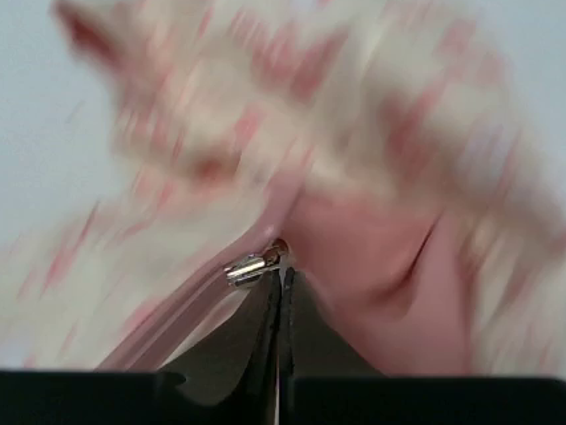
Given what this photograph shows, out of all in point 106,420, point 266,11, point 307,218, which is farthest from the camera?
point 266,11

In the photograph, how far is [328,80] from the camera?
0.27m

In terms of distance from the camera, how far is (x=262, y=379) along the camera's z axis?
0.255 ft

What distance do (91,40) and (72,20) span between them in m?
0.02

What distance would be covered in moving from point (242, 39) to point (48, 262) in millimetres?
155

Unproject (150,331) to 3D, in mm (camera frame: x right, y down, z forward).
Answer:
(-61, 56, 244)

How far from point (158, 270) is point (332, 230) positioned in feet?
0.28

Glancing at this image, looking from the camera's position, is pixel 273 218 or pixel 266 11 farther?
pixel 266 11

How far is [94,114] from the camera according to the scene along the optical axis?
0.974 ft

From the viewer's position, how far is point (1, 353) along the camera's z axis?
0.832 feet

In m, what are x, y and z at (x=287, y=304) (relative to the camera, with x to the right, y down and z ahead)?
(0.001, 0.021, 0.116)

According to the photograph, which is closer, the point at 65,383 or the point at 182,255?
the point at 65,383

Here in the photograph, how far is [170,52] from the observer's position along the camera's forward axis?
28.7 cm

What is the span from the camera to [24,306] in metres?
0.26

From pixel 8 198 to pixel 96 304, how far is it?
8.3cm

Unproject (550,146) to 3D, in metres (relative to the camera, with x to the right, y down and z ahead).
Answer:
(0.136, -0.033, 0.258)

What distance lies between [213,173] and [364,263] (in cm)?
9.0

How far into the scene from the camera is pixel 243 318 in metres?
0.11

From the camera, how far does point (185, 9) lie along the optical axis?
11.61 inches

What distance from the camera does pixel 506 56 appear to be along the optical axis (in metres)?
0.27

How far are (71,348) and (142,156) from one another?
0.10 m

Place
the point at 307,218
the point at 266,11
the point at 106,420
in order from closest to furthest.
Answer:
the point at 106,420
the point at 307,218
the point at 266,11

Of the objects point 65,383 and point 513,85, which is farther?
point 513,85
